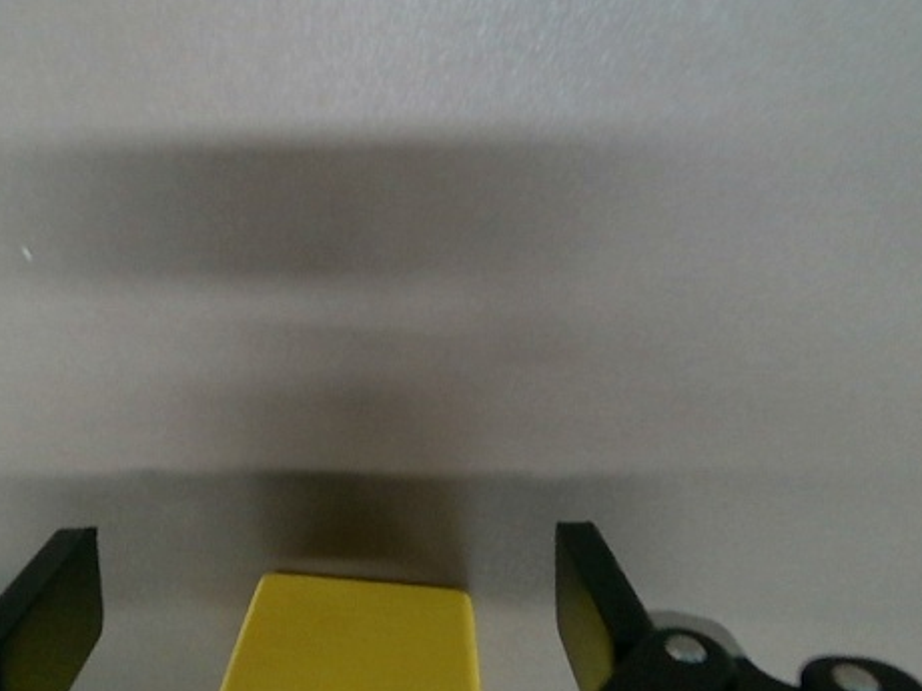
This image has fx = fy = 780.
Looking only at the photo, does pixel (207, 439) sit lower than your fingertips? no
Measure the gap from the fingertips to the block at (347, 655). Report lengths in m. 0.023m
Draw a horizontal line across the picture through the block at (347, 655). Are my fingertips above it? yes
